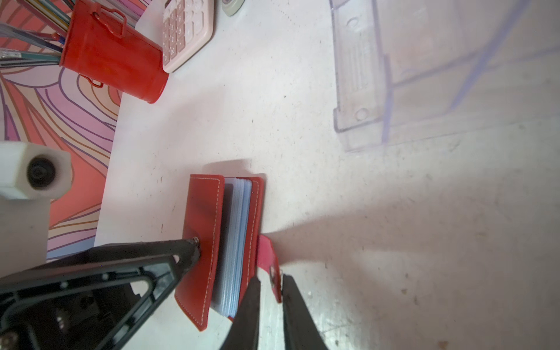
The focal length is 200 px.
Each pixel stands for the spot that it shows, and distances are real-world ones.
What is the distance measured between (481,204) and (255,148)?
13.8 cm

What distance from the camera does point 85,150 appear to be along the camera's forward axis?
0.48m

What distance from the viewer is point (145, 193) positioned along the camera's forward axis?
11.94 inches

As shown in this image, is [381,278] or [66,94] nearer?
[381,278]

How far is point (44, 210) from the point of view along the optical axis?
0.13 metres

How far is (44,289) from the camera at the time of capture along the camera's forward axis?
9.0cm

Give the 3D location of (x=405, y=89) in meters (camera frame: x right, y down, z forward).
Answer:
(0.074, -0.044, 0.107)

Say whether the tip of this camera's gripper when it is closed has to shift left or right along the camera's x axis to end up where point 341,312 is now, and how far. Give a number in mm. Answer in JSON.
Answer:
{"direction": "right", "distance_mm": 39}

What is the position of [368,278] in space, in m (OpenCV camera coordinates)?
(0.052, 0.051, 0.104)

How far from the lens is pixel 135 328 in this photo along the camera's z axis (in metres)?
0.10

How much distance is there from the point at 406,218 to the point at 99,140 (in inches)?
25.88

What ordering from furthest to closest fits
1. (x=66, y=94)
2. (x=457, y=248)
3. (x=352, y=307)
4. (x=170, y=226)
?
1. (x=66, y=94)
2. (x=170, y=226)
3. (x=352, y=307)
4. (x=457, y=248)

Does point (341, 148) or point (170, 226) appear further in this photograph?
point (170, 226)

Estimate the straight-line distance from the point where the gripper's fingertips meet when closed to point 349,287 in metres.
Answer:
0.05

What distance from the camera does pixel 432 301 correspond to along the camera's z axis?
0.287 feet

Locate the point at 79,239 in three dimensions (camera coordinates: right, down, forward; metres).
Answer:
(-0.448, 0.142, 0.459)

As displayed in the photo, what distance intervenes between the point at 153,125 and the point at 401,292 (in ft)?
1.22

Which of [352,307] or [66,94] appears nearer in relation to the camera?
[352,307]

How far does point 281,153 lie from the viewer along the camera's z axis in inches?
5.97

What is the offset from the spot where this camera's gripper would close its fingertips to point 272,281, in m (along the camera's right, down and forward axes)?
(0.001, 0.014, 0.033)

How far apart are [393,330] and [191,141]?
0.786 feet

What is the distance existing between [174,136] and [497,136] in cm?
29.9

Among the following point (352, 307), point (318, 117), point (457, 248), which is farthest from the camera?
point (318, 117)

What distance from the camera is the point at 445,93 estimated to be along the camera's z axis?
9.6 centimetres

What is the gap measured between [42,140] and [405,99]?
654 mm

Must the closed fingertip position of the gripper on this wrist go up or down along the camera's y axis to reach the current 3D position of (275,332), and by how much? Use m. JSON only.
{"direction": "down", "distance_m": 0.048}

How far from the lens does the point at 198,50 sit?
0.864 ft
